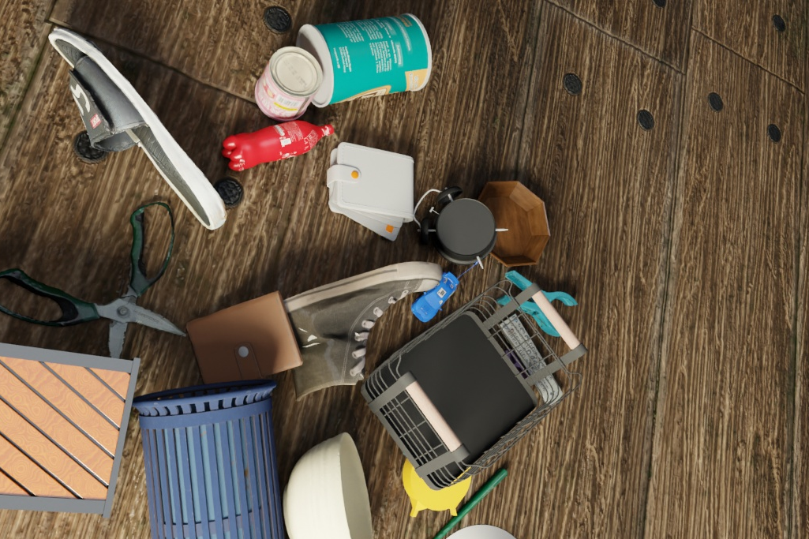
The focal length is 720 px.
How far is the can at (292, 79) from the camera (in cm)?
89.1
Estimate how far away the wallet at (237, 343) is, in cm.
80.2
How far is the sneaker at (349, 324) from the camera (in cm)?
87.3
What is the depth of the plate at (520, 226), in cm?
103.6
